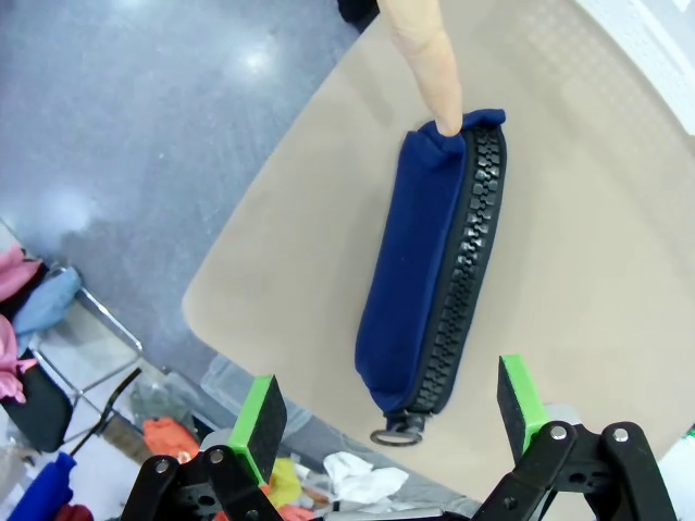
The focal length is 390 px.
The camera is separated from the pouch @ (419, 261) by 0.25 m.
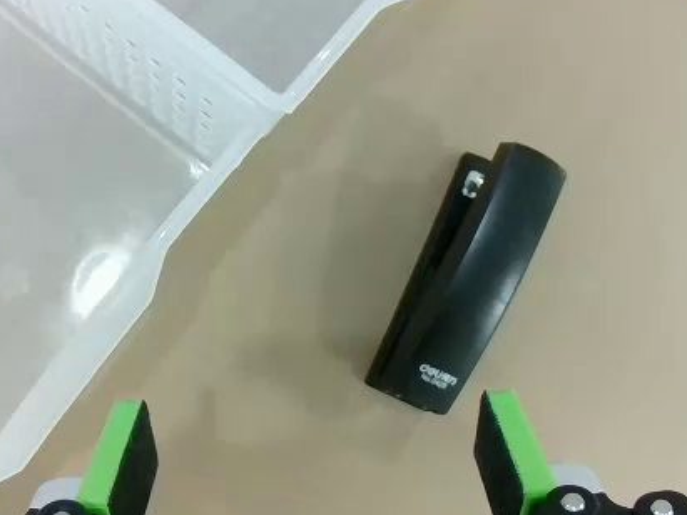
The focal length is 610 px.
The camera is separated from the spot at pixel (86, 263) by 0.24 m.
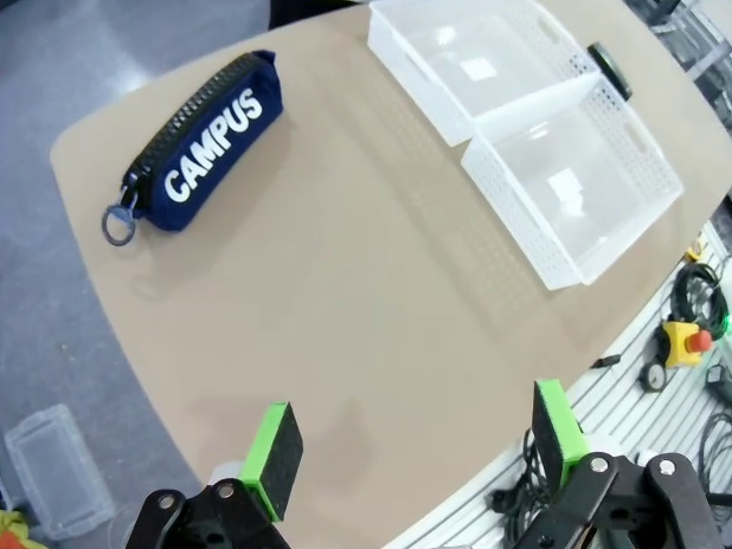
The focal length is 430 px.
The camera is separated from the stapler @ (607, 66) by 0.59 m.
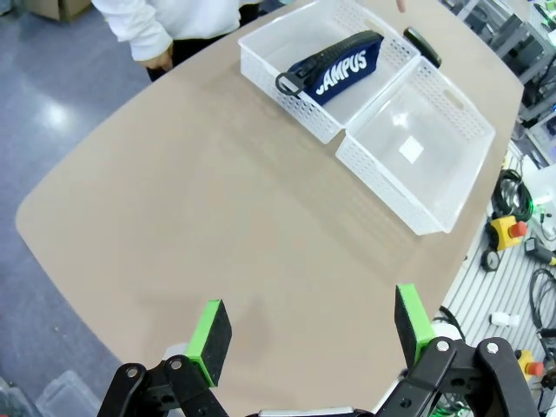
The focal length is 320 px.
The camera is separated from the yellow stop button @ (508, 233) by 0.64 m.
